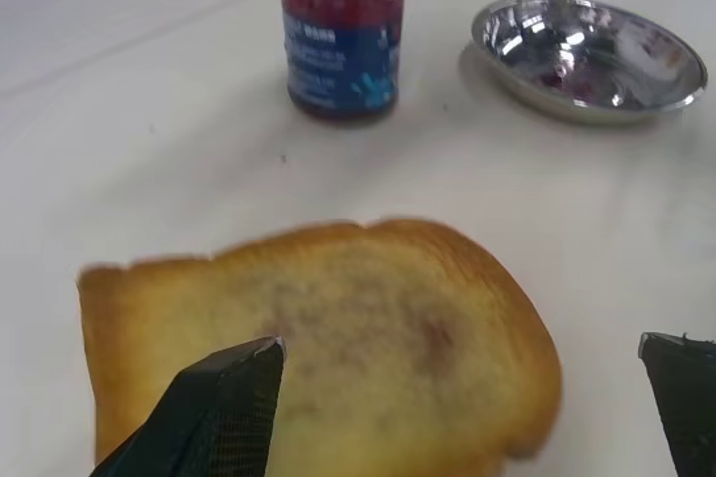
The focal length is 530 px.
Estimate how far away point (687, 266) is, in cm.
22.7
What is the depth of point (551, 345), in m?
0.17
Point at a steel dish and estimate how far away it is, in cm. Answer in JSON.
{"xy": [591, 54], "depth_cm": 33.8}
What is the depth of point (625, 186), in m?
0.26
